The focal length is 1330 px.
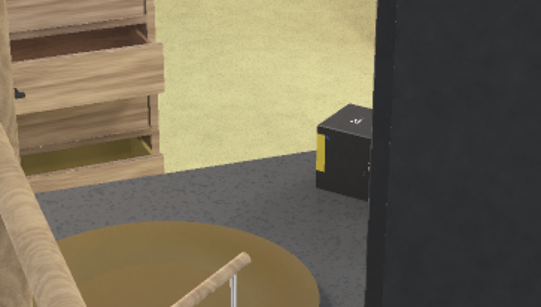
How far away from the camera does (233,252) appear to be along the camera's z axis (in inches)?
43.13

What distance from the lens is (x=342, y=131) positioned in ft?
3.907

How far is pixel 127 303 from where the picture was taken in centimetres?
103.6

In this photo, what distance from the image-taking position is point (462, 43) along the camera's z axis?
0.626m
